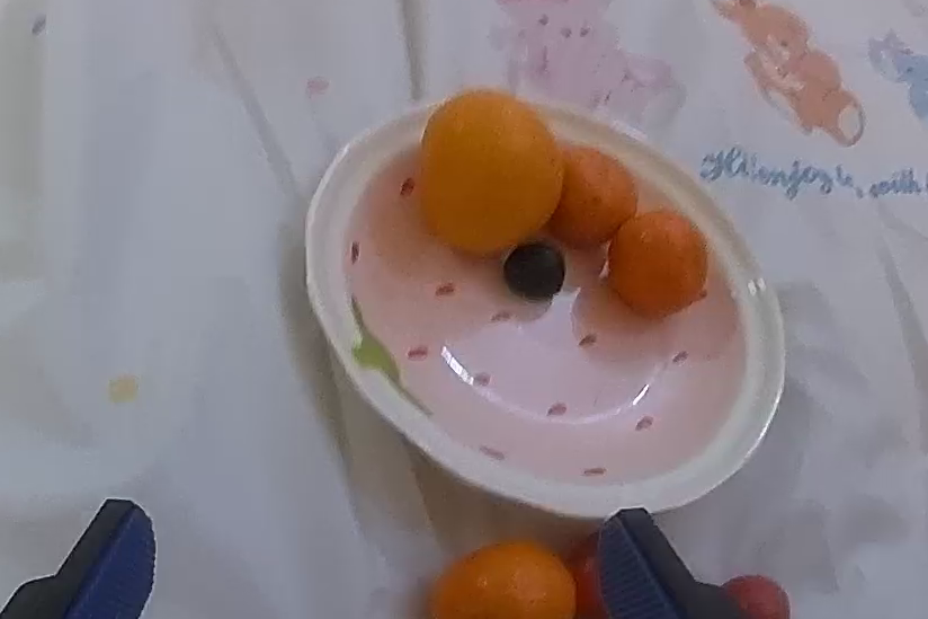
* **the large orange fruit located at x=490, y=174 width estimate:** 2.1 inches
